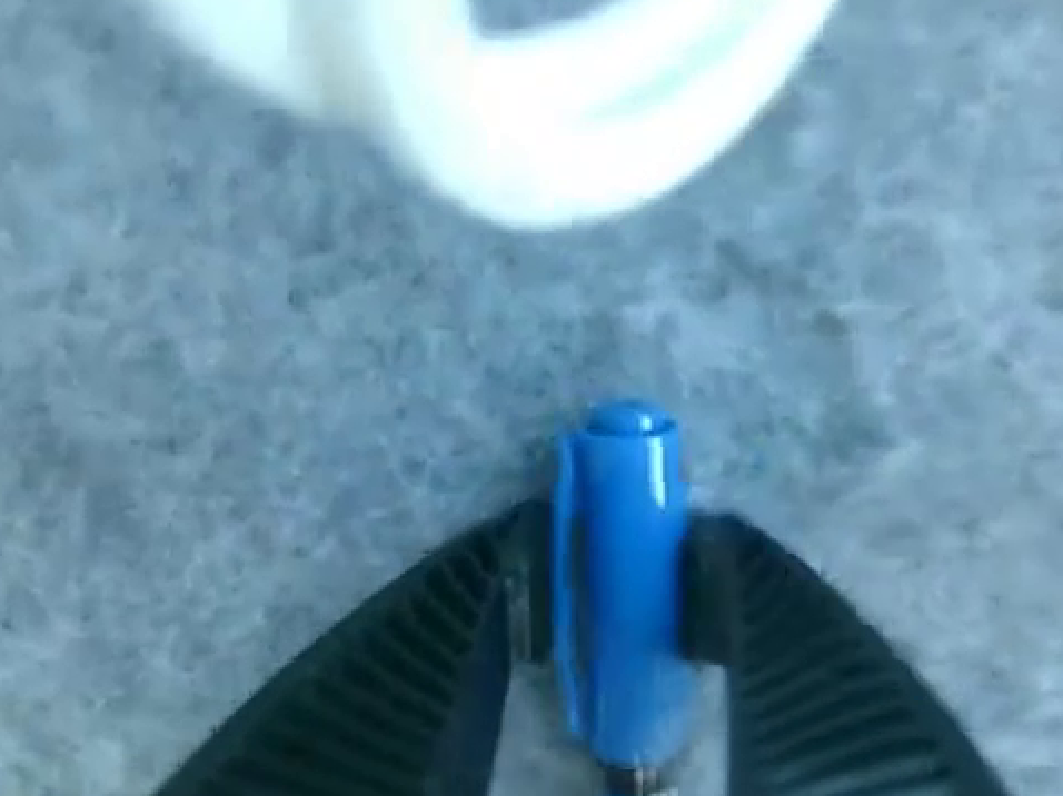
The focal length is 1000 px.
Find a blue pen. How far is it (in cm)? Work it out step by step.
Position in the image: (619, 501)
Edges: (554, 641), (676, 636)
Size in pixels = √((676 − 554)² + (641 − 636)²) = 122 px
Actual size ≈ 1.4 cm
Distance from the camera = focal length × actual size / size in pixels = 1000 × 1.4 / 122 = 11.5 cm
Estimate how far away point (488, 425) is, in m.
0.12
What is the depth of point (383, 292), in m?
0.12
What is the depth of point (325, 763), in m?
0.09
